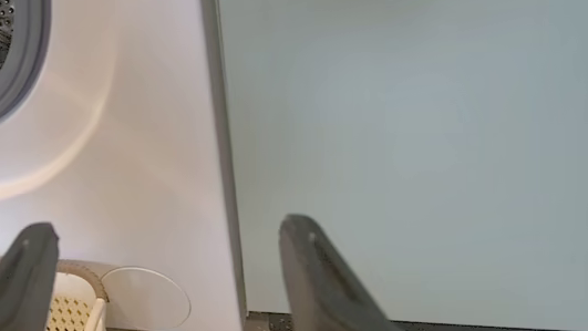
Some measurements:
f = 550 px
how far away is pixel (249, 280) from the camera in this shot
I need it in millimeters.
Answer:
561 millimetres
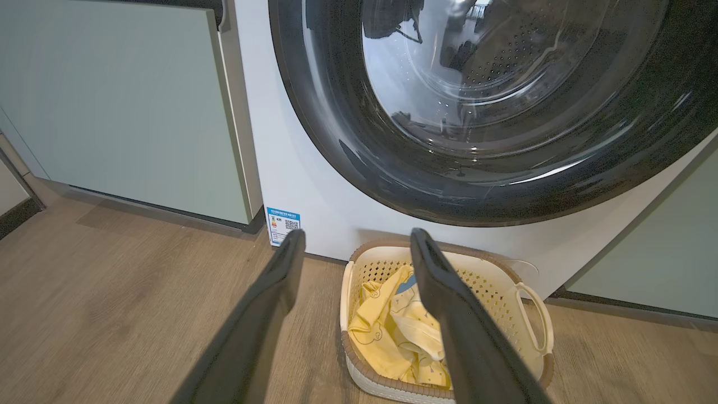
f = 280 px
how far away is pixel (262, 118) from the camera in this shot
I need it in millimeters.
Answer:
394 millimetres
